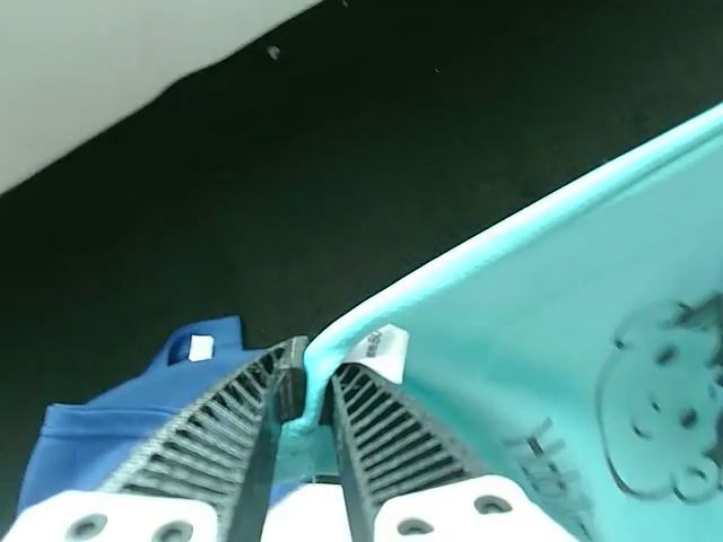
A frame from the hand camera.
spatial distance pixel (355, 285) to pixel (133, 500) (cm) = 26.7
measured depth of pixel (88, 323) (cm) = 39.9
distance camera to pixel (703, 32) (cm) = 30.7
